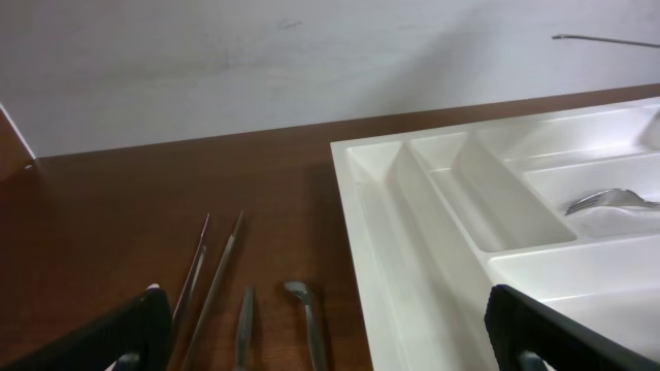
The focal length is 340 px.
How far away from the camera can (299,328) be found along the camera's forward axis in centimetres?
26.9

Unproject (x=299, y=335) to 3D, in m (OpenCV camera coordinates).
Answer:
(-0.025, 0.118, 0.263)

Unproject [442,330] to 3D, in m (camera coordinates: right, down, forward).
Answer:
(0.085, 0.110, 0.255)

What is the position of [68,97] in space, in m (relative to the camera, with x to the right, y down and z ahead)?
(-0.443, -0.150, 0.559)

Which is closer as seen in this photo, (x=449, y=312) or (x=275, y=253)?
(x=449, y=312)

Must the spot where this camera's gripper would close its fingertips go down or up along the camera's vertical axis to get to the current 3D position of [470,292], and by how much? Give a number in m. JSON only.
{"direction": "down", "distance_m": 0.049}

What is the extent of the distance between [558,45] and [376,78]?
1.027 feet

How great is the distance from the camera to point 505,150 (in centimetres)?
42.8

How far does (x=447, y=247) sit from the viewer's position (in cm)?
29.8

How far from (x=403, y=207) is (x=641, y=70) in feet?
1.856

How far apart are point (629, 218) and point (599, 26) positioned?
1.329ft

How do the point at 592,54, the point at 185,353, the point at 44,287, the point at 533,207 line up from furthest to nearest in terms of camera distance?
the point at 592,54
the point at 44,287
the point at 533,207
the point at 185,353

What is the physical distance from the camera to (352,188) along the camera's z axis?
341mm

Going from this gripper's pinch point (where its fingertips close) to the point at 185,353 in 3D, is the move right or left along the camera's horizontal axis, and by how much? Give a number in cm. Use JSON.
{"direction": "left", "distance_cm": 11.3}

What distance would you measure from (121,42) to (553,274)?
644 mm

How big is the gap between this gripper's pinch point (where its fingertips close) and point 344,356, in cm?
17.7

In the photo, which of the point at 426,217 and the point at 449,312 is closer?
the point at 449,312

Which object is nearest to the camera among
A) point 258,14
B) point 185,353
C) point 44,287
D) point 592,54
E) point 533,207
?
point 185,353

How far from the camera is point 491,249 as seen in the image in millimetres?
318

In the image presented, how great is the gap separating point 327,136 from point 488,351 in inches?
15.75

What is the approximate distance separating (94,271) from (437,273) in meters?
0.349

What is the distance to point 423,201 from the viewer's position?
354 millimetres

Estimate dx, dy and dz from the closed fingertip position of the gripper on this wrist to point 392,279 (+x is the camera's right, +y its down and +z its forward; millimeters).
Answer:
(56, 50, 206)

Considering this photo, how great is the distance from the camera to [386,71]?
571mm

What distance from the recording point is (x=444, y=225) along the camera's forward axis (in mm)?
303

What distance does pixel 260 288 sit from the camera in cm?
30.7

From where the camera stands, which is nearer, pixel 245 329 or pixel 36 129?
pixel 245 329
